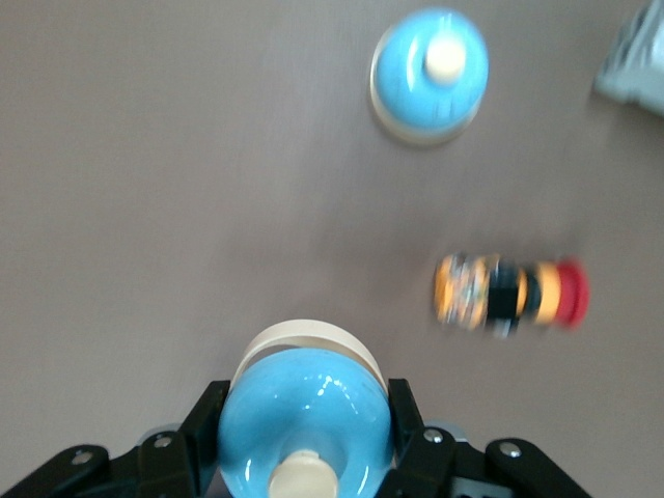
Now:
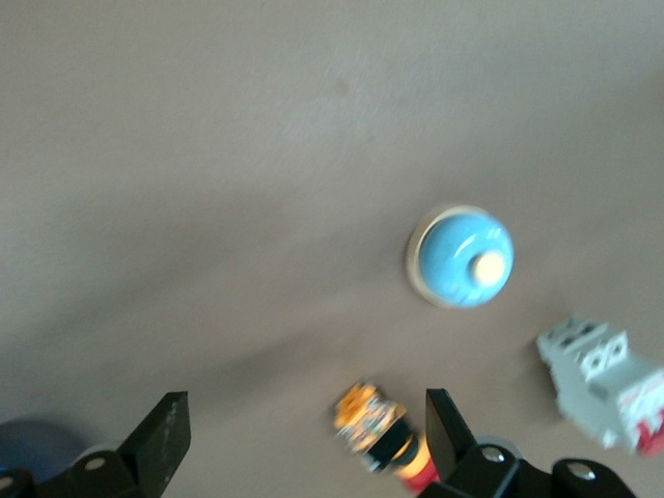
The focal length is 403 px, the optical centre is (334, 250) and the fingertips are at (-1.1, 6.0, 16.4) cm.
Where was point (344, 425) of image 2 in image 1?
[443, 312]
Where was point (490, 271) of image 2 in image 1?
[448, 58]
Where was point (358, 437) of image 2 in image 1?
[466, 312]
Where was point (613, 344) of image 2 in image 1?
out of view
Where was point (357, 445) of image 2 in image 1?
[471, 320]
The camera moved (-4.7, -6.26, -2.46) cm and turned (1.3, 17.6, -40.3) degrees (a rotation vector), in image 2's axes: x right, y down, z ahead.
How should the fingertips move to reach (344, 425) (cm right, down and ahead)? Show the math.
Same point in image 1: (443, 312)
Lens distortion: small
With the camera's turn undone = (443, 312) rotated by (-1.3, -17.6, 40.3) degrees = (259, 333)
Disparity in y = 333 − 425 = -92 px
Pixels from centre = 333 − 250 = 83 px
Depth = (focal length × move down − pixels from centre × move ahead) / disparity = (403 × (-6.26) − 83 × (-2.46)) / (-92) = (-2522.78 − (-204.18)) / (-92) = -2318.6 / (-92) = 25.2 cm
Right of the camera = (x − centre x) × depth / focal length = (344 − 334) × 25.2 / 403 = 0.6 cm
Down from the camera = (y − centre y) × depth / focal length = (425 − 250) × 25.2 / 403 = 10.9 cm
Offset = (right, down, depth) − fingertips = (0.6, 10.9, 25.2) − (-1.1, 6.0, 16.4) = (1.7, 4.9, 8.8) cm
Between the fingers? no
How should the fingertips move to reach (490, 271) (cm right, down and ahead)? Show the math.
Same point in image 1: (448, 58)
Lens distortion: small
With the camera's turn undone = (448, 58) rotated by (-1.3, -17.6, 40.3) degrees = (415, 152)
Disparity in y = 152 − 271 = -119 px
Pixels from centre = 152 − 250 = -98 px
Depth = (focal length × move down − pixels from centre × move ahead) / disparity = (403 × (-6.26) − (-98) × (-2.46)) / (-119) = (-2522.78 − 241.08) / (-119) = -2763.86 / (-119) = 23.2 cm
Right of the camera = (x − centre x) × depth / focal length = (490 − 334) × 23.2 / 403 = 9.0 cm
Down from the camera = (y − centre y) × depth / focal length = (271 − 250) × 23.2 / 403 = 1.2 cm
Offset = (right, down, depth) − fingertips = (9.0, 1.2, 23.2) − (-1.1, 6.0, 16.4) = (10.1, -4.8, 6.8) cm
Between the fingers? no
